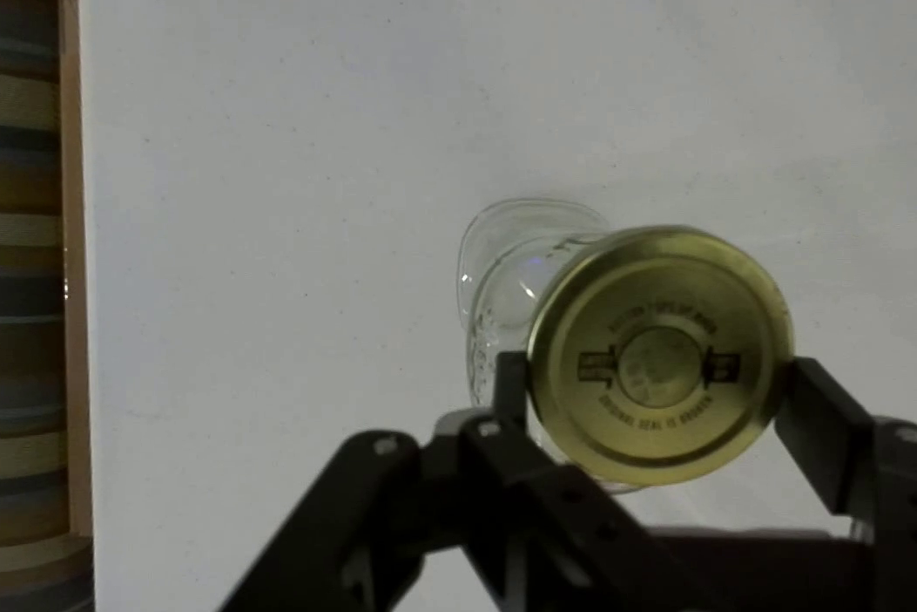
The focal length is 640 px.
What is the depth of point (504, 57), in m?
0.31
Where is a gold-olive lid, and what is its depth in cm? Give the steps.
Location: (662, 323)
Opposite edges: (529, 362), (792, 348)
Apparent size = √((792 − 529)² + (362 − 348)²) = 263 px
Physical size ≈ 6.5 cm
Depth = focal length × physical size ÷ apparent size = 640 × 6.5 ÷ 263 = 15.8 cm
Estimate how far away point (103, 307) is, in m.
0.32
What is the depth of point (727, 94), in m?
0.33
